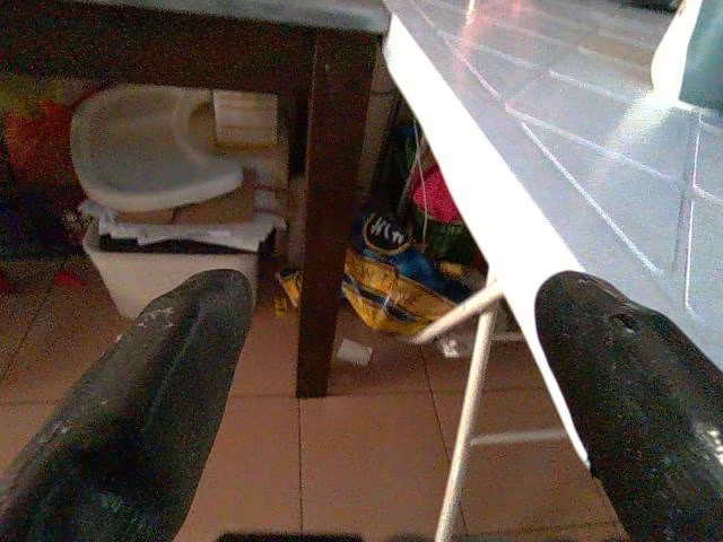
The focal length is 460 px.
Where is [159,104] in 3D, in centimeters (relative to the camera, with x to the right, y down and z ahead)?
(-45.7, -37.3, 100.8)

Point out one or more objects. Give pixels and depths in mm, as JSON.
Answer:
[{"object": "bin", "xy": [170, 271], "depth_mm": 893}]

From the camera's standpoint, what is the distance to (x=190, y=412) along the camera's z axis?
7.0cm

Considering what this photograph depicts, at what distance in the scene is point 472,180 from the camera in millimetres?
265

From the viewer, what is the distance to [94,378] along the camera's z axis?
63mm

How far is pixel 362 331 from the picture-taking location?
103.9cm

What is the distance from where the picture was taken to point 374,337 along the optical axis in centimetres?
103.1

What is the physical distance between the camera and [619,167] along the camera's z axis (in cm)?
24.3

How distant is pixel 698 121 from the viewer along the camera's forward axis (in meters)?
0.311

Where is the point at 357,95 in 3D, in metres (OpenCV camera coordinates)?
(-0.009, -0.189, 0.488)

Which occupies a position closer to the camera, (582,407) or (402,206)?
(582,407)

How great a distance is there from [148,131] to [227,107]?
0.188 metres

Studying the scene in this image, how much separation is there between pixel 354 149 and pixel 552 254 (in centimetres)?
38.4

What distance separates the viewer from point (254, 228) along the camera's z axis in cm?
87.9

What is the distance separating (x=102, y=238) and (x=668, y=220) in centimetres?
90.8

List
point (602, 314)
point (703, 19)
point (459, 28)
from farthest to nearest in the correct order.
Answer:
point (459, 28) > point (703, 19) > point (602, 314)

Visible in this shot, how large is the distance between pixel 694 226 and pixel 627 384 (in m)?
0.178

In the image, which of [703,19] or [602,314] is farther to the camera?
[703,19]
